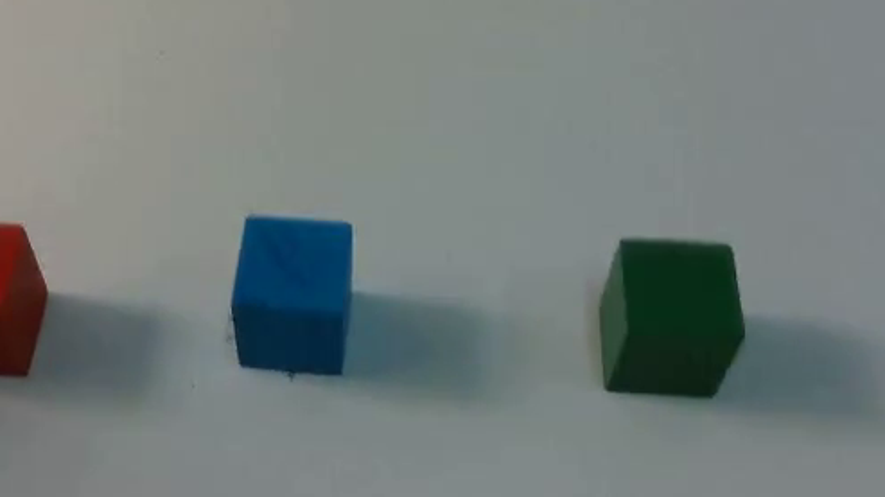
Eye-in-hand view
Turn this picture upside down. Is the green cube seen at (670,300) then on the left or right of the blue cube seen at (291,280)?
left
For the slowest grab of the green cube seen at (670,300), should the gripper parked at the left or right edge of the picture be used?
left
